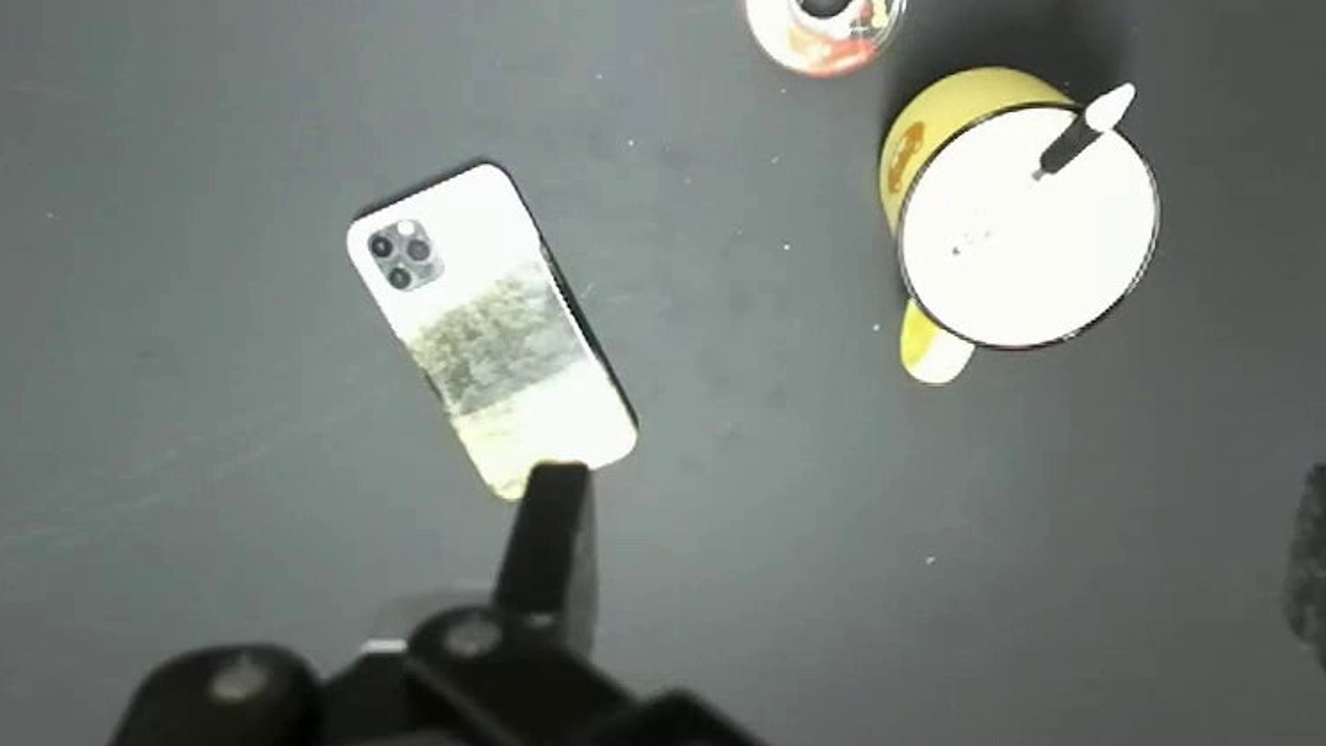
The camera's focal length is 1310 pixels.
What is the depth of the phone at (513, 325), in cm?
58.6
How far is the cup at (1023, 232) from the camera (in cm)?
51.3
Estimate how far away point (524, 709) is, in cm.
10.4
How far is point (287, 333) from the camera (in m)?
0.58
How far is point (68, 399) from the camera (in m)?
0.59
